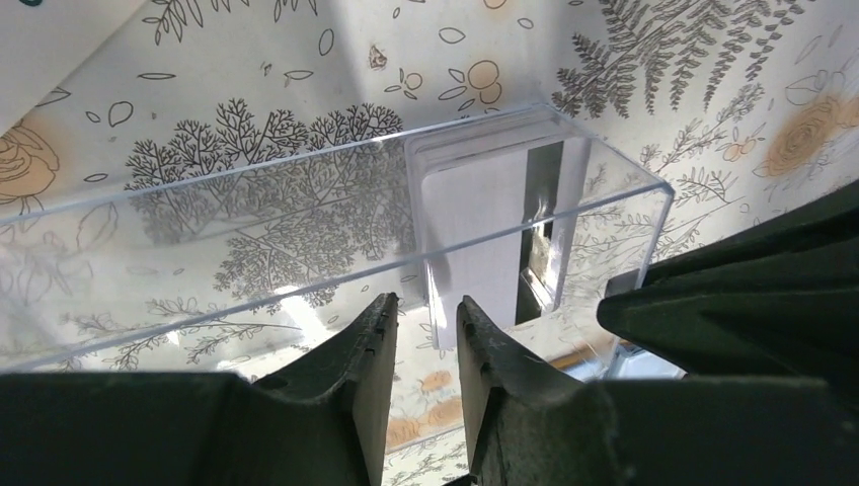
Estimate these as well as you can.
Input: Gripper needs to go left or right to reach the white credit card at column 55, row 30? Tell me briefly.
Output: left
Input: How far must you still advance to be level with the white credit card at column 55, row 30? A rough figure will do. Tell me briefly.
Output: That'd be 23 millimetres.
